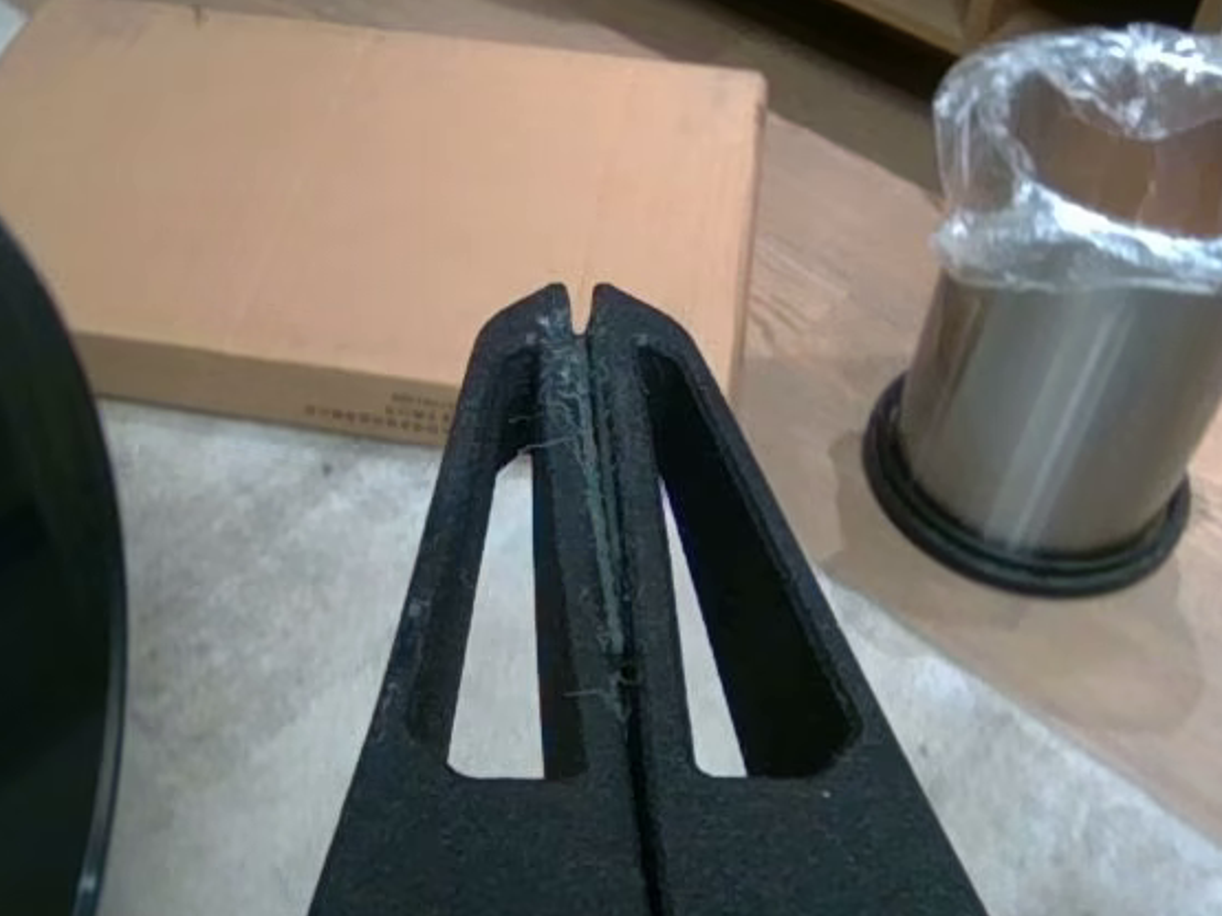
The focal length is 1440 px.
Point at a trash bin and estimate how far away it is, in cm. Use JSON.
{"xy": [1174, 179], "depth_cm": 93.3}
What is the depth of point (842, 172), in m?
1.349
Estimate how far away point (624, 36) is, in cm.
151.0
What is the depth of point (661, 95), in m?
1.303
